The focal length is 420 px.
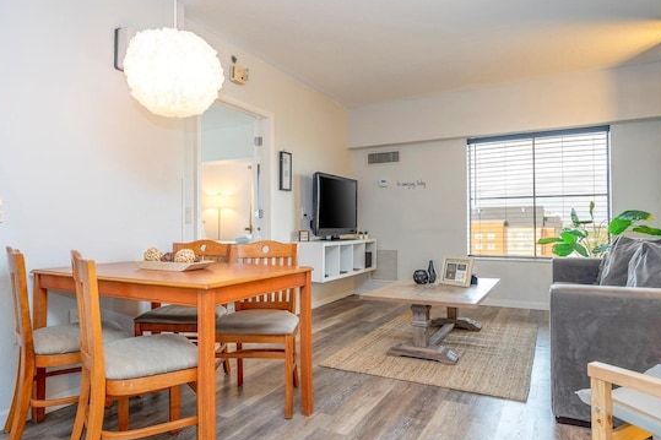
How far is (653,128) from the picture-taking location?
4.61 meters

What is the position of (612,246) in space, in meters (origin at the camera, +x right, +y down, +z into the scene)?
(2.13, 0.20, 3.19)

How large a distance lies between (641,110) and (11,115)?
5.55 m

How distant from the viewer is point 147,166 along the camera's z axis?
288 centimetres

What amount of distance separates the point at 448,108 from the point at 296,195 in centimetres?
235

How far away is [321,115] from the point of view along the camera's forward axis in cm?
551

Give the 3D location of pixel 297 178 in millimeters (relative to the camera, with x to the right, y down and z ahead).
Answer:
(-393, -495, 4935)

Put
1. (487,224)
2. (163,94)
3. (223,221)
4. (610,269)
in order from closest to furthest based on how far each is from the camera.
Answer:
(163,94)
(610,269)
(487,224)
(223,221)

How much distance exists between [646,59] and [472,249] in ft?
9.04

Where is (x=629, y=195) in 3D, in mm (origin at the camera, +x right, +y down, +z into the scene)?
(3315, -274, 4685)

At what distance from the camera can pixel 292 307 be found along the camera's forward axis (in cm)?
272

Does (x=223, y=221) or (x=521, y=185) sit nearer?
(x=521, y=185)

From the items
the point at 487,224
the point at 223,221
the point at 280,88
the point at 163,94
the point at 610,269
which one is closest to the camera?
the point at 163,94

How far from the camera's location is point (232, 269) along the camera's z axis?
2.15 meters

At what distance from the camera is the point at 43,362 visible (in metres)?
1.87

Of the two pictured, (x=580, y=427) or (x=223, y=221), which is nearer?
(x=580, y=427)

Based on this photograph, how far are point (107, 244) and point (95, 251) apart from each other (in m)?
0.09

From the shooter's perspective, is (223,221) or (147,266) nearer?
(147,266)

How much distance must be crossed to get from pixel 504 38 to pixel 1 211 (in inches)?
160

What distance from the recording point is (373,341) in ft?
12.0

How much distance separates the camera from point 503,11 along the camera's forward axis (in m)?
3.36

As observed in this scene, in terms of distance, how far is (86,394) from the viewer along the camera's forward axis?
168 centimetres

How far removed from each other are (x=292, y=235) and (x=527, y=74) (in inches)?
129
